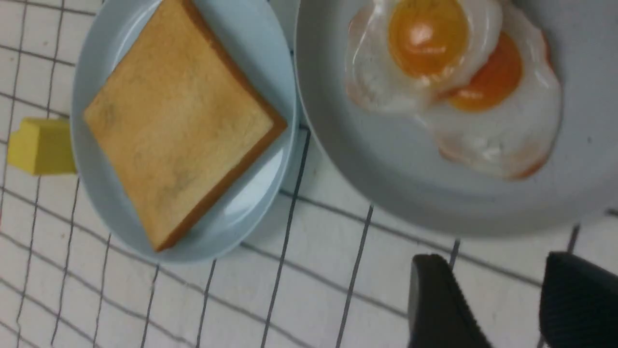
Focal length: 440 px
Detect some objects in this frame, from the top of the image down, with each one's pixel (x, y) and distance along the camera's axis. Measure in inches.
1. light blue plate: [249, 30]; 11.0 in
2. fried egg: [402, 56]; 8.9 in
3. toast slice: [177, 122]; 11.2 in
4. fried egg: [505, 123]; 8.4 in
5. yellow block: [39, 146]; 12.8 in
6. gray plate: [394, 163]; 9.5 in

